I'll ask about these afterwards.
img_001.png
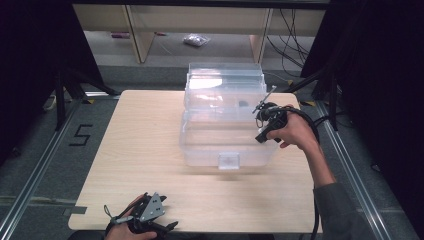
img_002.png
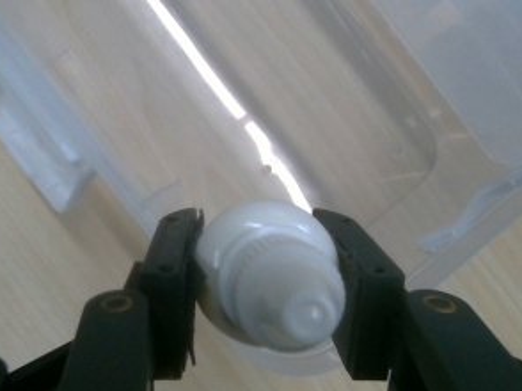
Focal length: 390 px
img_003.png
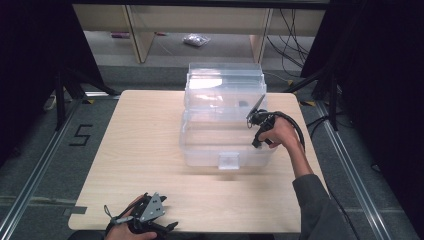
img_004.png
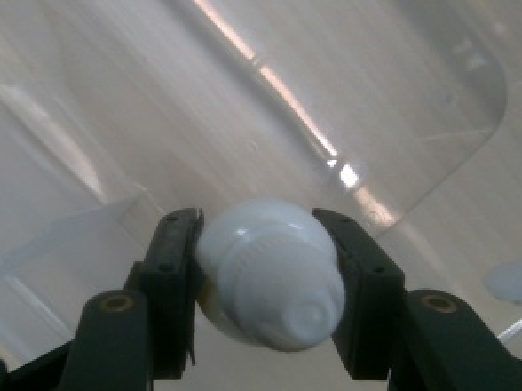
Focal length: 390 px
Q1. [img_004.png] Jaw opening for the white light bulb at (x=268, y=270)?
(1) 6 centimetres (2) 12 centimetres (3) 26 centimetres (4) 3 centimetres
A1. 4

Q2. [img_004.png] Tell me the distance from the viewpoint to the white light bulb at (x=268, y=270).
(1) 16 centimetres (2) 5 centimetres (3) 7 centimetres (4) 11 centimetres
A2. 3

